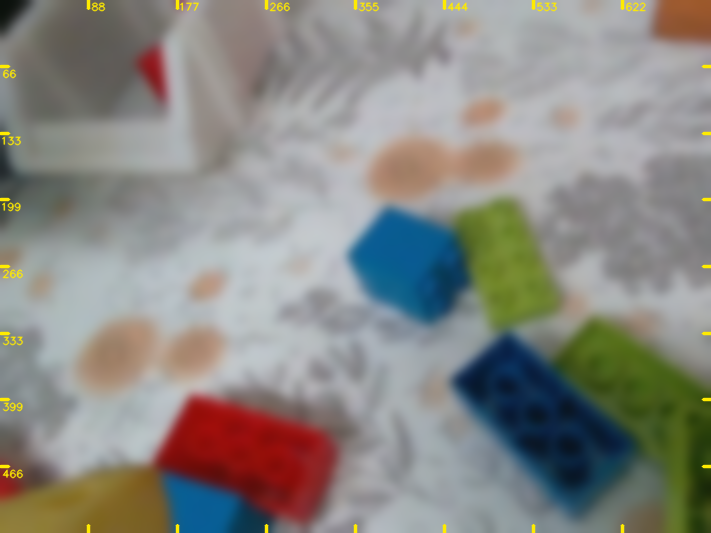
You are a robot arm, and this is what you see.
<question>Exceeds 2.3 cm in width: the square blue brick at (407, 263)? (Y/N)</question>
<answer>Y.</answer>
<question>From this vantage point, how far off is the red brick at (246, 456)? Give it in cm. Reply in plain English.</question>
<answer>Its depth is about 25.6 cm.</answer>
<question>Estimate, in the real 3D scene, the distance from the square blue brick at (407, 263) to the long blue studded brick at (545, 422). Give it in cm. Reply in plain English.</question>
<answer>Just about 8.5 cm.</answer>
